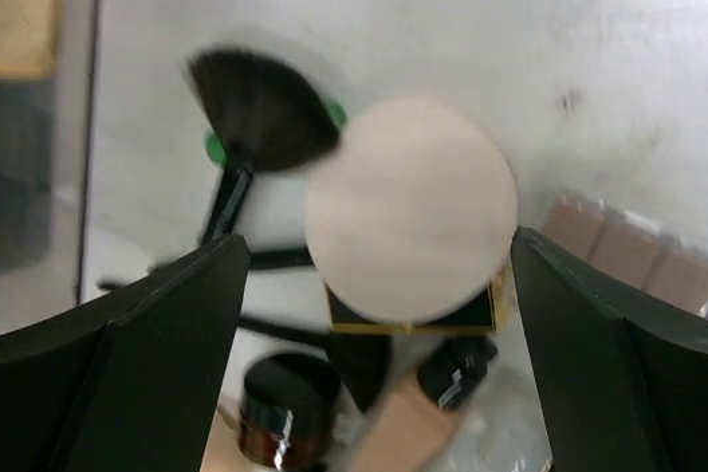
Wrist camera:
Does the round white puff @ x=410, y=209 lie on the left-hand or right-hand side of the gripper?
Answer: Right
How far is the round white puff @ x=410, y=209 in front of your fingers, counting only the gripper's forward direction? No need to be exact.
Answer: 0.04 m
